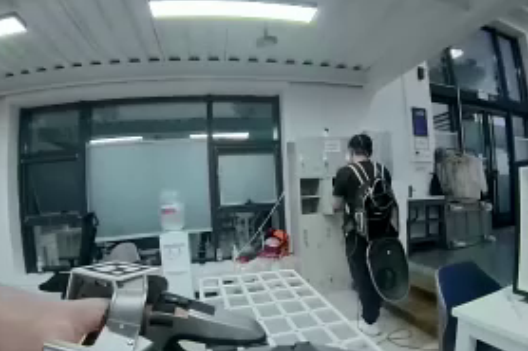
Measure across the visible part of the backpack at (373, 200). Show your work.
Real size ≈ 48.4 cm
Endpoints: (372, 163), (375, 229)
Apparent size = √((375 - 372)² + (229 - 163)²) = 66 px
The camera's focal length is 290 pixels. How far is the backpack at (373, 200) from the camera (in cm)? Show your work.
Distance = focal length · real size / apparent size = 290 · 48.4 / 66 = 212.7 cm
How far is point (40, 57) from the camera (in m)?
2.311
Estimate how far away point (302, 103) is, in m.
3.556
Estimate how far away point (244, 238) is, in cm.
353.6
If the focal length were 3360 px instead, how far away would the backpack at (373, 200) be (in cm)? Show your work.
Distance = focal length · real size / apparent size = 3360 · 48.4 / 66 = 2464.0 cm
